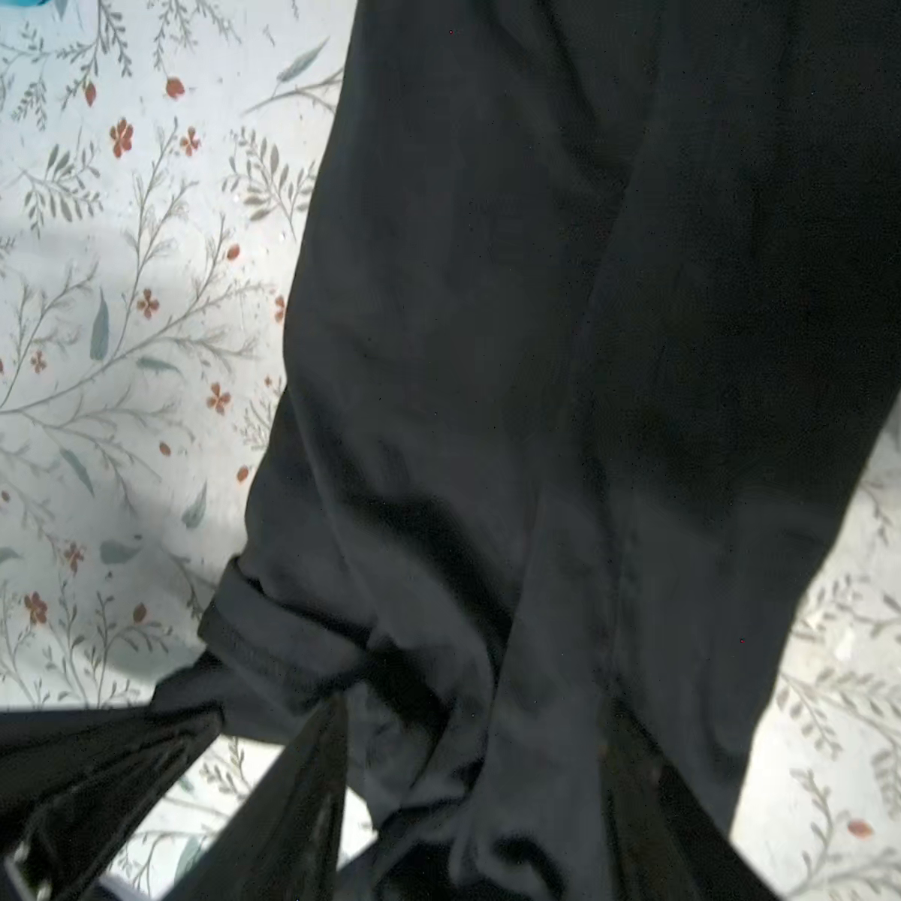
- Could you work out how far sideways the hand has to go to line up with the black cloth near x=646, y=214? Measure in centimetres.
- right 5.6 centimetres
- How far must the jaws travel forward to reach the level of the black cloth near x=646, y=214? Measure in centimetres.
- 10.9 centimetres
